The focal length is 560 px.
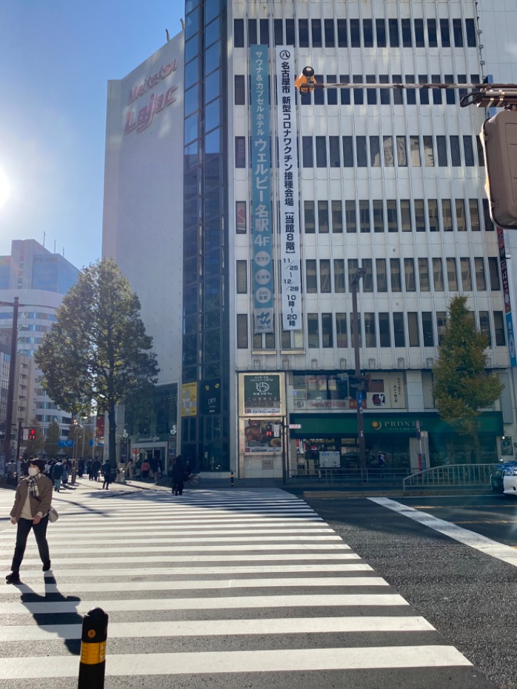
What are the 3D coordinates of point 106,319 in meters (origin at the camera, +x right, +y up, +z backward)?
(-10.34, 1.69, -37.80)

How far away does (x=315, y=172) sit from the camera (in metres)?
38.8

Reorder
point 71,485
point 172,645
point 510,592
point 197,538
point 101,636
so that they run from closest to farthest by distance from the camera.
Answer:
point 101,636 → point 172,645 → point 510,592 → point 197,538 → point 71,485

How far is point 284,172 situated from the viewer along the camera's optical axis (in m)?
38.2

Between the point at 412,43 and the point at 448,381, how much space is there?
25.5 meters

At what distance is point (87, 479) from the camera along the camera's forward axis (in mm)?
42503

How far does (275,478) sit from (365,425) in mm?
6962

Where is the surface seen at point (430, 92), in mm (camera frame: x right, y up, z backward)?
(12520, 18334, -40209)

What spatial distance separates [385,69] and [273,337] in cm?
2114

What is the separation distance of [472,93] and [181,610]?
20.9 feet

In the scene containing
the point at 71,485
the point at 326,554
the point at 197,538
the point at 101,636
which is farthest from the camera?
the point at 71,485

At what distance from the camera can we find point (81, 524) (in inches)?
546

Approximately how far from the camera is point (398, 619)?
241 inches

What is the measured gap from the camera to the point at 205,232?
41.9 m

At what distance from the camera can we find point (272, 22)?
4037 centimetres

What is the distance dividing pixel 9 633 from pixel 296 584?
3.54m

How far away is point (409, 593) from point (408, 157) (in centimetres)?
3699

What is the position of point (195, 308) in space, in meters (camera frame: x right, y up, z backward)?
(-4.68, 2.69, -41.57)

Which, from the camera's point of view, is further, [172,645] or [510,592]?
[510,592]

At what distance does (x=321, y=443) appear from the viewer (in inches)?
1445

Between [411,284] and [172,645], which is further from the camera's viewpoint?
[411,284]

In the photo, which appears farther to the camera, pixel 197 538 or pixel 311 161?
pixel 311 161

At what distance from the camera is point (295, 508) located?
1575 cm
